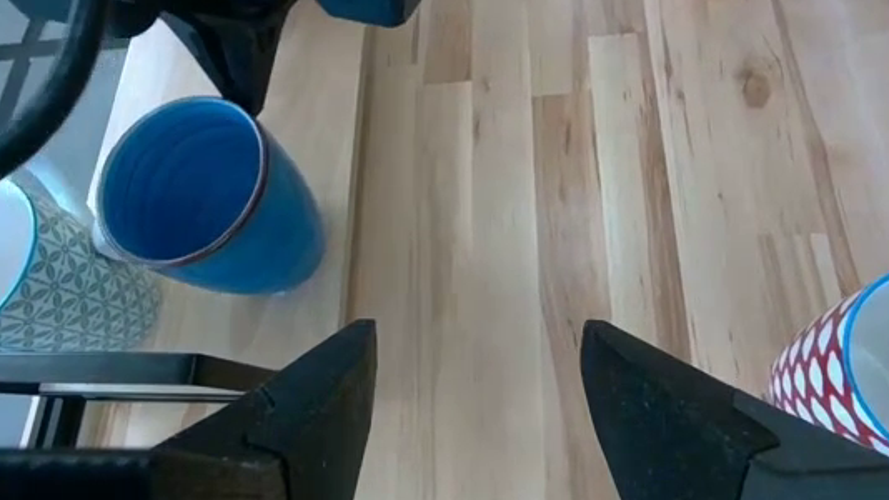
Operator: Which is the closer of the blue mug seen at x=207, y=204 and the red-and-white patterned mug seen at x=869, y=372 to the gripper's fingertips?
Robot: the blue mug
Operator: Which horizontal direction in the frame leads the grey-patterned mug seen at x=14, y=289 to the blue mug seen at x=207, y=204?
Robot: right
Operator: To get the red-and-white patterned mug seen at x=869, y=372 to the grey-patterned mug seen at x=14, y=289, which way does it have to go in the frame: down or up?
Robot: up
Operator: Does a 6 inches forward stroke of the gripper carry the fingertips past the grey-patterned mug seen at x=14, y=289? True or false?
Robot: true
